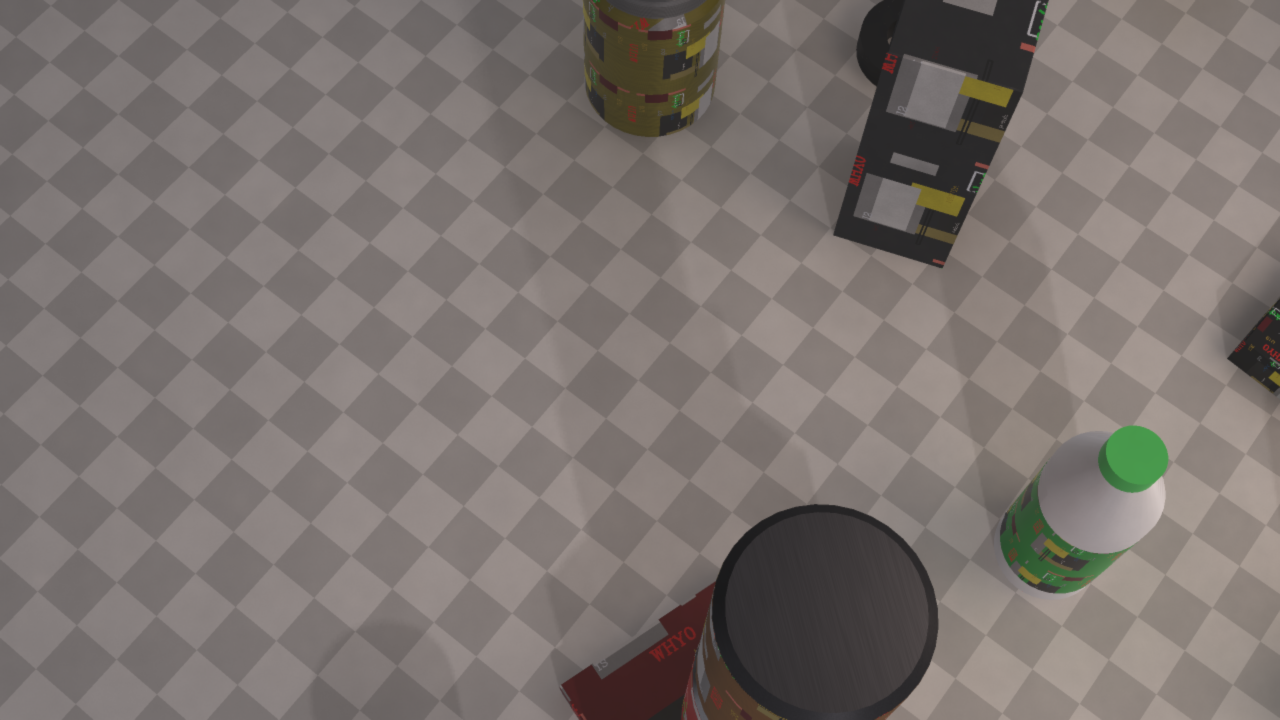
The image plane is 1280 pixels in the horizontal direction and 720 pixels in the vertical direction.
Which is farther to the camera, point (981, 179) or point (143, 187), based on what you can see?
point (143, 187)

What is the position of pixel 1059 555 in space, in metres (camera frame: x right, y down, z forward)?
(0.221, 0.103, 0.820)

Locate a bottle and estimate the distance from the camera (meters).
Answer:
(1082, 511), 0.778 meters

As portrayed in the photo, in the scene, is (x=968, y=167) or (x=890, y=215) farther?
(x=890, y=215)

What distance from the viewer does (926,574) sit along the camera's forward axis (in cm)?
51.3

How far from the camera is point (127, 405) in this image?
0.926m

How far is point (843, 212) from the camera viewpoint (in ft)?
3.107

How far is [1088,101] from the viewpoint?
3.343 ft

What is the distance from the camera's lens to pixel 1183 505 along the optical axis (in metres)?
0.915

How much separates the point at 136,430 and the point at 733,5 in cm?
47.1

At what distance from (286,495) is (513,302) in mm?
178

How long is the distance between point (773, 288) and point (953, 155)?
0.157 m

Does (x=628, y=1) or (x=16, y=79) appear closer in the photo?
(x=628, y=1)

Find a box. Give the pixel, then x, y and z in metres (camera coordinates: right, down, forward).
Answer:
(937, 122), at (0.158, -0.126, 0.829)

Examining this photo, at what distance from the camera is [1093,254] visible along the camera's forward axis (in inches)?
38.44

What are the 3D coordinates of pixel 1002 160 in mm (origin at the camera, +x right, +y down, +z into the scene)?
(233, -128, 1001)

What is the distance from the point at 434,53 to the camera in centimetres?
102.3

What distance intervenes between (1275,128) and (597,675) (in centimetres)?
56.6

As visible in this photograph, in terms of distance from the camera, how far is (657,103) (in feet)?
3.145
